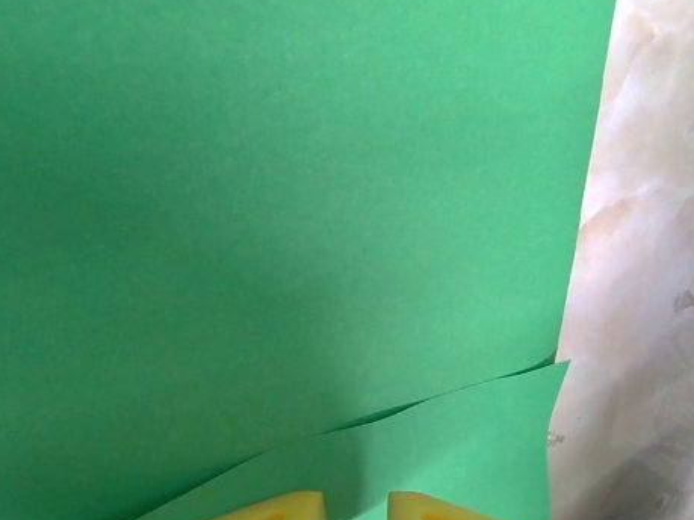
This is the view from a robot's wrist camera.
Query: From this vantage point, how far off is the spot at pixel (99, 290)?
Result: about 6.4 centimetres
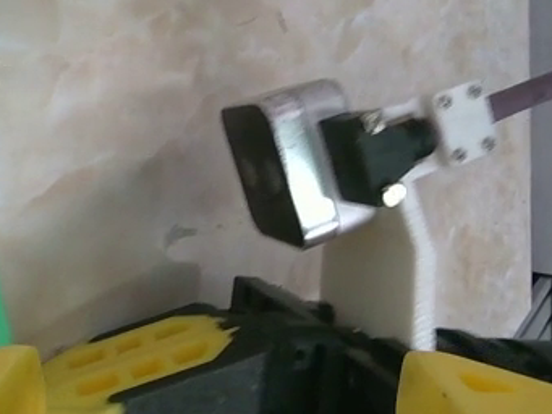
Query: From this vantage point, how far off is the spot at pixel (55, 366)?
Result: about 16.4 centimetres
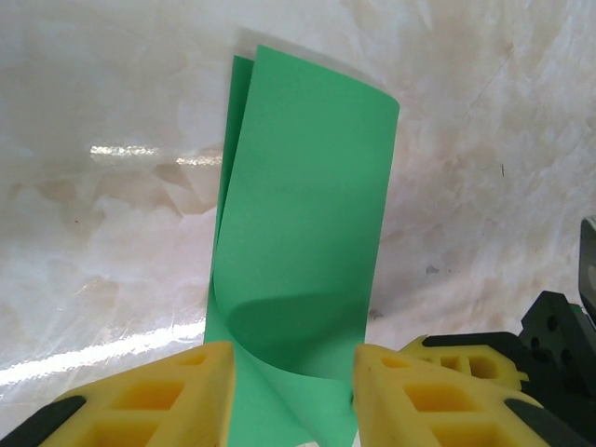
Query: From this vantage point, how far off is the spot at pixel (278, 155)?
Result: about 15.8 centimetres
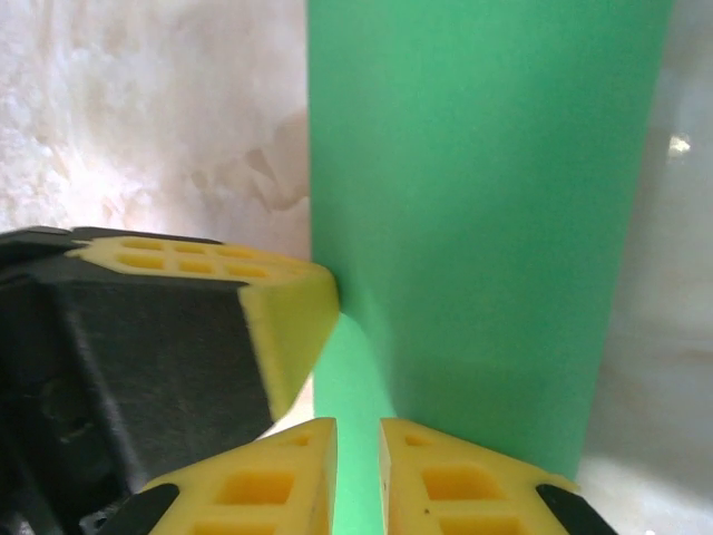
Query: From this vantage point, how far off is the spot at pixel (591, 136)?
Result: about 7.4 centimetres
